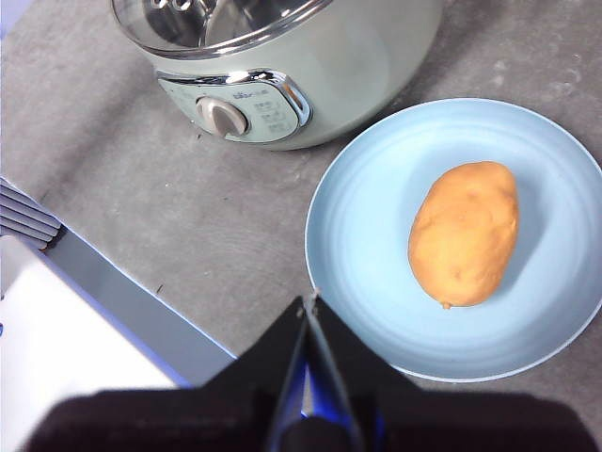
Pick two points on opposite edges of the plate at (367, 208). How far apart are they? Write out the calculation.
Real size: about 20.0 cm
Edges: (453, 99), (453, 381)
Size in the image = 381 - 99 = 282 px
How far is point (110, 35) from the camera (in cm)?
56.3
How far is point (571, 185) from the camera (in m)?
0.283
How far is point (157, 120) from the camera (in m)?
0.470
